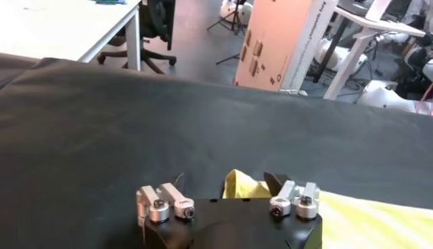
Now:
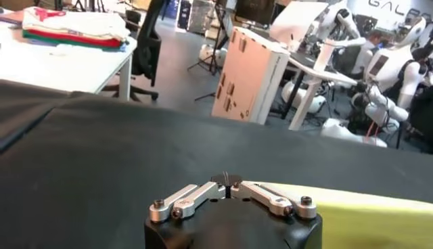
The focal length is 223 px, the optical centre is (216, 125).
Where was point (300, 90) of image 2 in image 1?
[337, 48]
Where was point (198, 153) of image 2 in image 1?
[225, 151]
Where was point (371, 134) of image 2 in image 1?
[427, 98]
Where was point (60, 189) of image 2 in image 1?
out of view
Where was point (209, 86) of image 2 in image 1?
[231, 47]
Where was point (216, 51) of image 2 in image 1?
[238, 6]
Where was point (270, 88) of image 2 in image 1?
[310, 45]
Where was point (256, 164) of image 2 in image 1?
[316, 164]
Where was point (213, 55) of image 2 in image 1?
[235, 12]
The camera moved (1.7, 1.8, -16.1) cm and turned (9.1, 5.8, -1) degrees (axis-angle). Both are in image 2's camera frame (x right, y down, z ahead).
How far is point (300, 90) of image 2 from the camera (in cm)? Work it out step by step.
Match in image 1: (337, 48)
Lens distortion: small
Without the rotation = (337, 48) rotated by (-9.1, -5.8, 1) degrees = (306, 90)
Disparity in x = 306 - 300 = 6 px, too small to triangulate
Estimated depth ≈ 281.3 cm
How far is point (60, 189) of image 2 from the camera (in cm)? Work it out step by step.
Match in image 1: out of view, so can't triangulate
Estimated depth ≈ 28.4 cm
